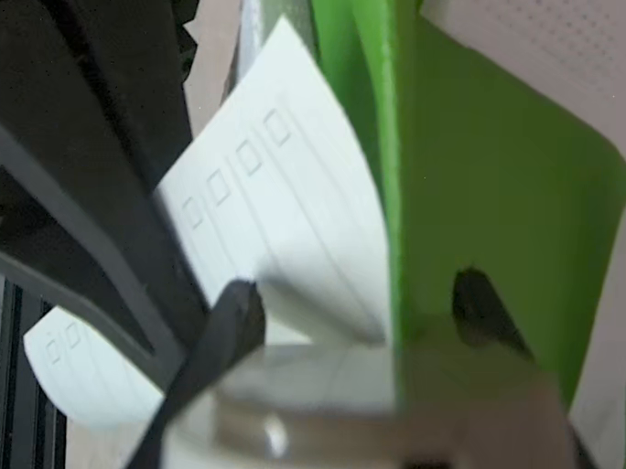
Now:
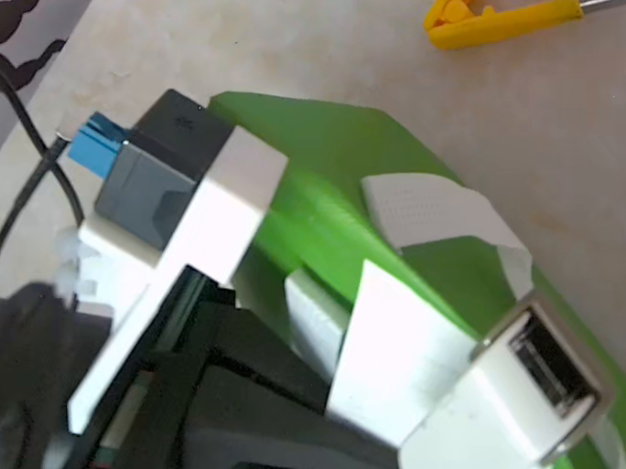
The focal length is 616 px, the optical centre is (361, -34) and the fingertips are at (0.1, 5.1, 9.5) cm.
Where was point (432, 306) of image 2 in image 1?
[370, 161]
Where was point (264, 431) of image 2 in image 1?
[26, 139]
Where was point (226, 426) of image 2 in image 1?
out of view
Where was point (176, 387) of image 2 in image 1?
out of view
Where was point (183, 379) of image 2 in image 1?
out of view
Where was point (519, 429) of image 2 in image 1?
out of view
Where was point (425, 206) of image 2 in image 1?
[562, 18]
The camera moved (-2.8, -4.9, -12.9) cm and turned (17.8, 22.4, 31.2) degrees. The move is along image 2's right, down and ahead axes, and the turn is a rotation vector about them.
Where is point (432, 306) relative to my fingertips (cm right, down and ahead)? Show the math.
Same point in image 1: (370, 161)
Lens distortion: small
Without the rotation = (370, 161) rotated by (-17.8, -22.4, -31.2) degrees = (295, 438)
Parallax in x = 295 − 432 = -137 px
Pixels from centre = 295 − 361 = -66 px
Depth = (focal length × move right − pixels from centre × move ahead) ÷ parallax = (616 × (-2.8) − (-66) × (-12.9)) ÷ (-137) = (-1724.8 − 851.4) ÷ (-137) = -2576.2 ÷ (-137) = 18.8 cm
Right of the camera ≈ 2.2 cm
Down from the camera ≈ 9.7 cm
Offset = (right, down, depth) − fingertips = (2.2, 9.7, 18.8) − (0.1, 5.1, 9.5) = (2.1, 4.6, 9.3) cm
Would the fingertips close on that exact spot? no
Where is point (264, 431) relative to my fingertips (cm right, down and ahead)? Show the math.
Same point in image 1: (26, 139)
Lens distortion: small
Without the rotation = (26, 139) rotated by (-17.8, -22.4, -31.2) degrees = (-208, 852)
Parallax in x = -208 − 264 = -472 px
Pixels from centre = -208 − 361 = -569 px
Depth = (focal length × move right − pixels from centre × move ahead) ÷ parallax = (616 × (-2.8) − (-569) × (-12.9)) ÷ (-472) = (-1724.8 − 7340.1) ÷ (-472) = -9064.9 ÷ (-472) = 19.2 cm
Right of the camera ≈ -3.0 cm
Down from the camera ≈ 13.6 cm
Offset = (right, down, depth) − fingertips = (-3.0, 13.6, 19.2) − (0.1, 5.1, 9.5) = (-3.1, 8.5, 9.7) cm
Would the fingertips close on that exact spot? no
